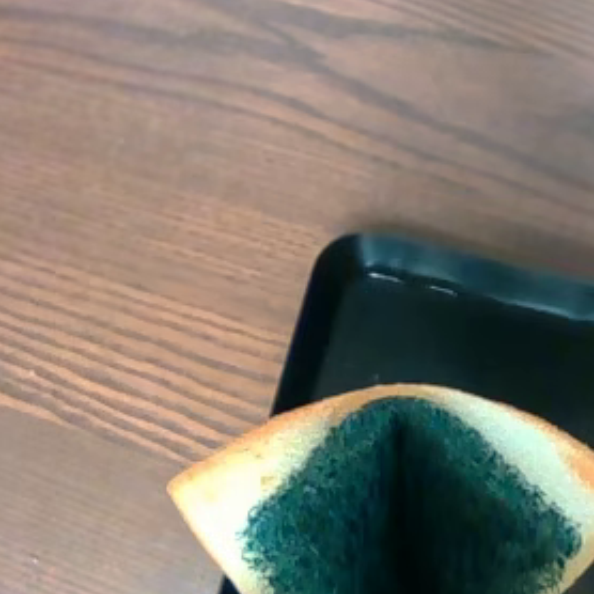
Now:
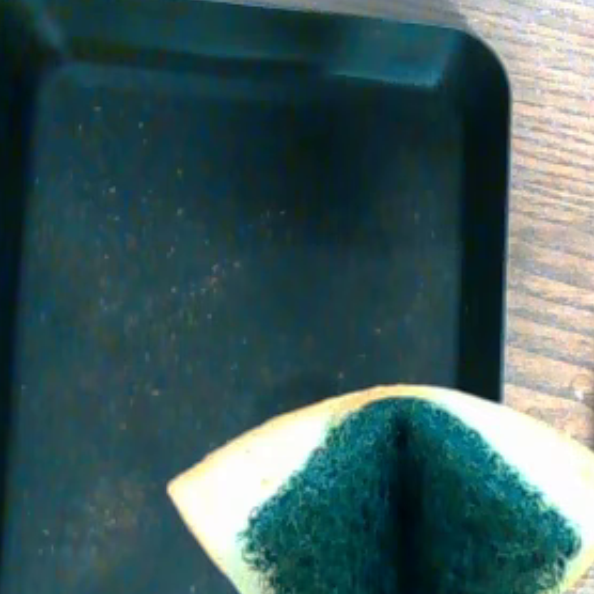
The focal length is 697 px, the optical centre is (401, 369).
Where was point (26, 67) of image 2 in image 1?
[340, 280]
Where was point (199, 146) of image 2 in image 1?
[448, 351]
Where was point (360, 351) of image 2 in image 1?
hidden
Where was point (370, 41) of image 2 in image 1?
out of view
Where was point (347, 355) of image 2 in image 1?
hidden
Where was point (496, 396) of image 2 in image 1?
out of view
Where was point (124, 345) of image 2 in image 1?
hidden
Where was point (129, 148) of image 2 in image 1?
[396, 344]
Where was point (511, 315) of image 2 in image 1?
out of view
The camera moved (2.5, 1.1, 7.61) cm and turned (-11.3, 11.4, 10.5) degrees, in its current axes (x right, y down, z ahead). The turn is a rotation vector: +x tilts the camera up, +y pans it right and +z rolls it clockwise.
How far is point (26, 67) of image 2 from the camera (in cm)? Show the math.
In image 1: (340, 280)
Lens distortion: small
With the camera's turn undone = (340, 280) rotated by (11.3, -11.4, -10.5) degrees = (160, 156)
Parallax in x = 160 − 26 = 134 px
Pixels from centre = 160 − 401 = -241 px
Depth = (focal length × move right − pixels from centre × move ahead) ÷ parallax = (697 × 2.5 − (-241) × 7.61) ÷ 134 = (1742.5 − (-1834.01)) ÷ 134 = 3576.51 ÷ 134 = 26.7 cm
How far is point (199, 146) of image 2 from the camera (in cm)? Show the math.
In image 1: (448, 351)
Lens distortion: small
With the camera's turn undone = (448, 351) rotated by (11.3, -11.4, -10.5) degrees = (291, 215)
Parallax in x = 291 − 199 = 92 px
Pixels from centre = 291 − 401 = -110 px
Depth = (focal length × move right − pixels from centre × move ahead) ÷ parallax = (697 × 2.5 − (-110) × 7.61) ÷ 92 = (1742.5 − (-837.1)) ÷ 92 = 2579.6 ÷ 92 = 28.0 cm
